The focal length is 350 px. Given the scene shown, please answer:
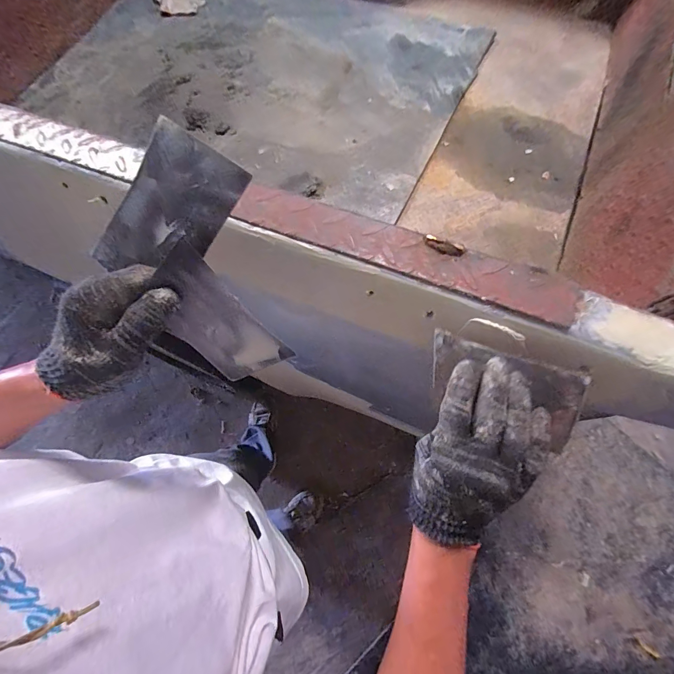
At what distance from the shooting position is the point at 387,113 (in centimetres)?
102.2

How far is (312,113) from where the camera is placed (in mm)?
1038

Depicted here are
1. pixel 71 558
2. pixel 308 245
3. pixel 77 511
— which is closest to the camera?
pixel 71 558

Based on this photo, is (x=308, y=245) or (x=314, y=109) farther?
(x=314, y=109)

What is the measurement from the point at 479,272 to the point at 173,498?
1.215 ft

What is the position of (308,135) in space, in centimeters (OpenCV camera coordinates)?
(-8.2, -58.0, 101.6)

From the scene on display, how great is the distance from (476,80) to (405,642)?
50.00 inches

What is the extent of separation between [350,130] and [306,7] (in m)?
0.459

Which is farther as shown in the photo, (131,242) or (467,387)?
(467,387)

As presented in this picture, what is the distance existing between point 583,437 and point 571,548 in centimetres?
39.0

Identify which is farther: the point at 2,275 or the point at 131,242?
the point at 2,275

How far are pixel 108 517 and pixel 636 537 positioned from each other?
5.239 feet

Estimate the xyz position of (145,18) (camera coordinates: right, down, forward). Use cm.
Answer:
(-57.4, -95.7, 105.9)

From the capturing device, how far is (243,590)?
362 mm

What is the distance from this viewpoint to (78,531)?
0.807ft

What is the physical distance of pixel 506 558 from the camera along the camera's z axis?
1277 millimetres

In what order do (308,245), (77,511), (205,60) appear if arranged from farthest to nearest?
(205,60), (308,245), (77,511)

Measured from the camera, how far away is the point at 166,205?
0.257 metres

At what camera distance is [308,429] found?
1382 mm

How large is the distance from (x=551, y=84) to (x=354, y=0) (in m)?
0.643

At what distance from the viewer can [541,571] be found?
4.052ft

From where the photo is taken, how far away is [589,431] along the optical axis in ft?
4.357

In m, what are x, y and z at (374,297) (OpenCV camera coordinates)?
(0.038, -0.040, 0.355)
